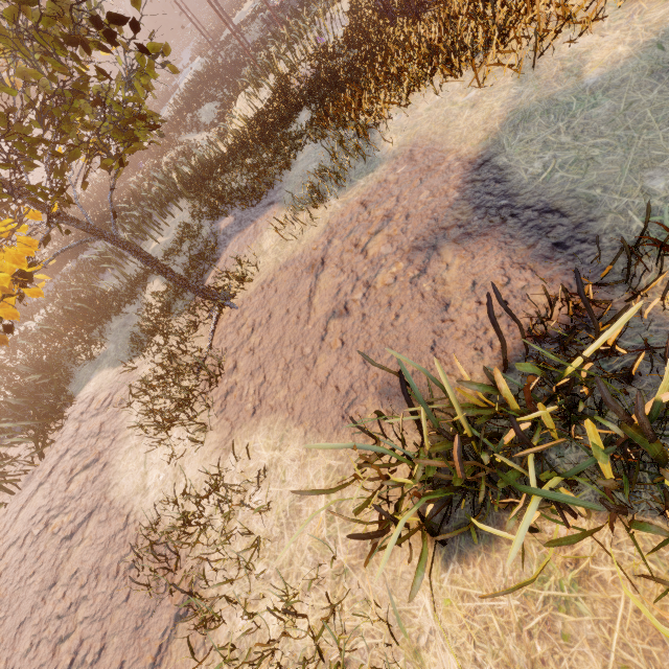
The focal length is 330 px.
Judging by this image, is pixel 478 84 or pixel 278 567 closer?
pixel 278 567

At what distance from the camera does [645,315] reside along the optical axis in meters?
2.56

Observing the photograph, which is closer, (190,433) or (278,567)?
(278,567)

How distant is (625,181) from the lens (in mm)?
3301

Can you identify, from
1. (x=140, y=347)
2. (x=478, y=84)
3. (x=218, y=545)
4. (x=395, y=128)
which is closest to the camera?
(x=218, y=545)

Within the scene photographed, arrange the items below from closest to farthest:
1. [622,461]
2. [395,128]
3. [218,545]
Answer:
1. [622,461]
2. [218,545]
3. [395,128]

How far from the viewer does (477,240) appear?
4.06 m

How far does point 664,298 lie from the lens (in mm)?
2535

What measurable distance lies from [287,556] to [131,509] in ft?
10.9

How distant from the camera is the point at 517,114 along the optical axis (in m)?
4.55

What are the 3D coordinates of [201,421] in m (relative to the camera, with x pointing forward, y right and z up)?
(5.80, -2.31, -1.51)

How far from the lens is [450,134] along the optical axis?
17.2 ft

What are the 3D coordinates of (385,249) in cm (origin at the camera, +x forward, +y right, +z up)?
(500, 76, 127)

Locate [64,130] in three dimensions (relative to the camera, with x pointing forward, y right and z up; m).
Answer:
(3.73, -3.01, 2.28)

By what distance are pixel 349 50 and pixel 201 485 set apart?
15741 millimetres

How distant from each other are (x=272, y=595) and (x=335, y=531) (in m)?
0.84

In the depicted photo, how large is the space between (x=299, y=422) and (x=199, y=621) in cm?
247

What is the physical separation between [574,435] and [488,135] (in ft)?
13.9

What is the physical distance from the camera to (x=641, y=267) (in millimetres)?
2908

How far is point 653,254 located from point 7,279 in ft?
19.5

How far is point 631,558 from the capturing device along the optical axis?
222 cm

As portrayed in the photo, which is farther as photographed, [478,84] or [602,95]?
[478,84]

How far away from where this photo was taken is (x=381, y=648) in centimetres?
282
